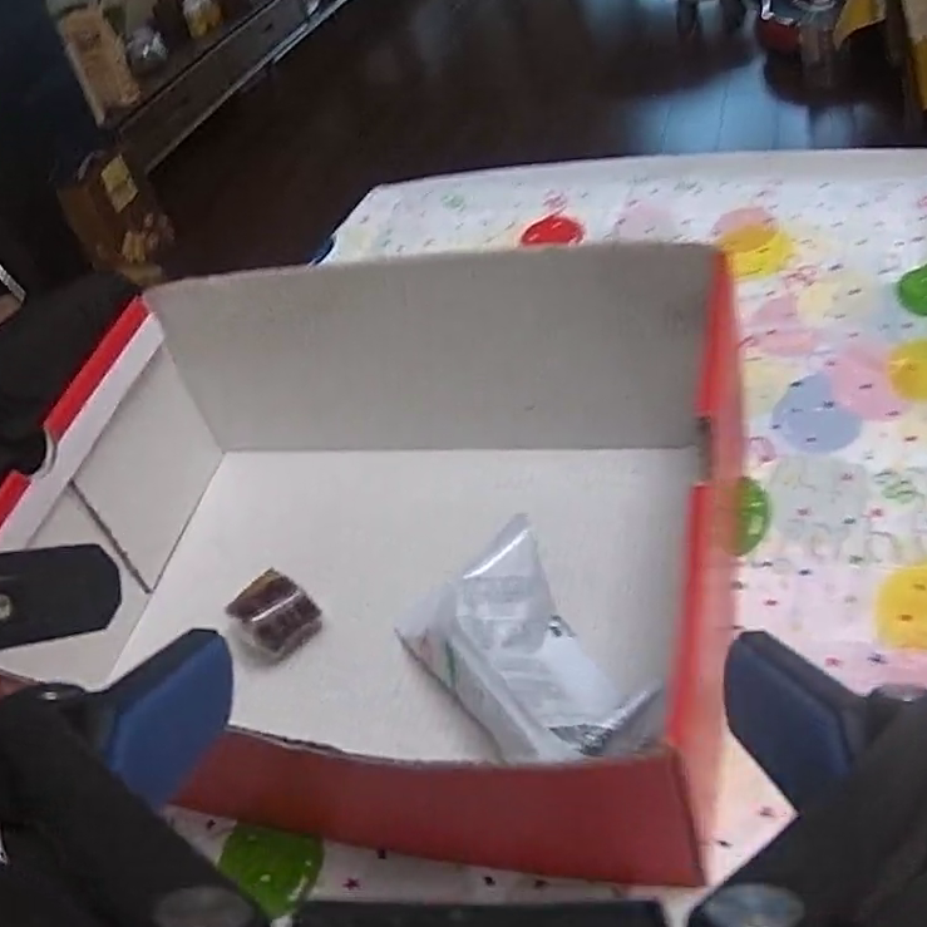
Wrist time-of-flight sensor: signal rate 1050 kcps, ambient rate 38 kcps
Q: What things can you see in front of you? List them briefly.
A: An open box, a silvery-white packet, a small brown wrapped item, a balloon-print tablecloth and a dark floor.
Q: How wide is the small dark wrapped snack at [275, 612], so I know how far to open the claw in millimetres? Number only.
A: 33
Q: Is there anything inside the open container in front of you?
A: Yes, two items.
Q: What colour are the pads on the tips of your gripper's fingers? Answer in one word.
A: Blue
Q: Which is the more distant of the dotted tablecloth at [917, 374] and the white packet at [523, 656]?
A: dotted tablecloth
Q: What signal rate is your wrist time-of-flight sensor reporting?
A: 1050 kcps
